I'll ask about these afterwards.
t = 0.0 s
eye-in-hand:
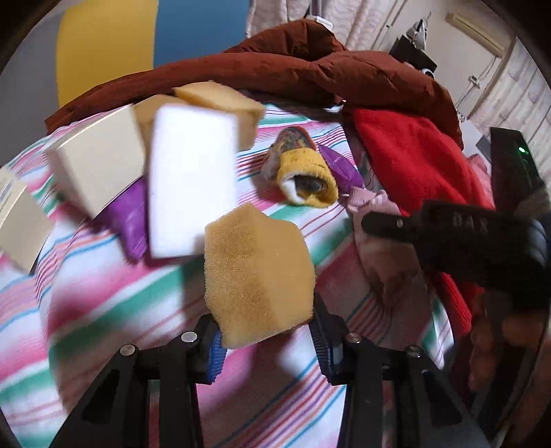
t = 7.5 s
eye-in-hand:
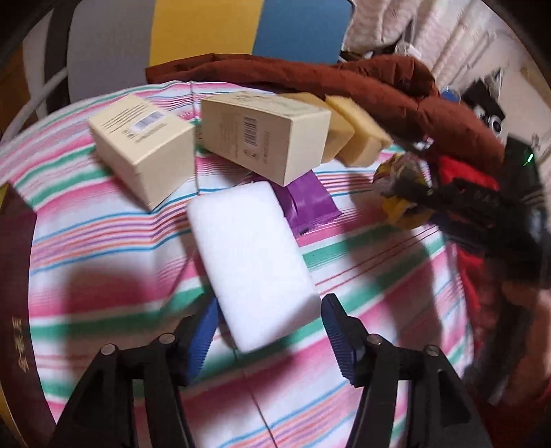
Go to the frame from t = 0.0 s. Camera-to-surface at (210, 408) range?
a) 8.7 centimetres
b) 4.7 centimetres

a

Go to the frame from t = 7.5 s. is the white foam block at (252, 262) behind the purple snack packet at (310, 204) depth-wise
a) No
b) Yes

a

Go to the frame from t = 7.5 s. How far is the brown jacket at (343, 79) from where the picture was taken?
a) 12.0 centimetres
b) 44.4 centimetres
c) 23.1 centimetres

c

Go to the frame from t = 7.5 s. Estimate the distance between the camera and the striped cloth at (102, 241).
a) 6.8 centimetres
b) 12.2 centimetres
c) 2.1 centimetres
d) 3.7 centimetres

b

